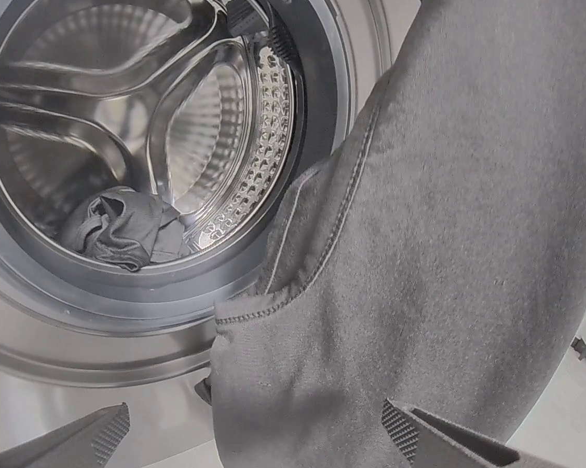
**The dark garment at (121, 226) from the spot at (303, 29), distance, in cm? Roughly is fine.**
26

**distance from camera to the spot at (123, 129), in cm? Roughly is fine.**
36

**Distance of the dark garment at (121, 226) from the lens, in cm? Roughly is fine.**
25

**What's the depth of the spot at (190, 277) in this frame, in cm? Roughly is fine.**
28

**Please tell me the depth of the spot at (303, 29) as seen from the camera. (in cm) Roughly is fine.**
22

**Estimate the distance from the camera to the spot at (32, 166). (in cm) Roughly is fine.**
29

**In terms of distance from the camera, by what margin does the spot at (249, 130) exceed the spot at (35, 179), in cm? Roughly is fine.**
21

**what depth is the spot at (89, 292) at
(in cm) Roughly is fine.**
17

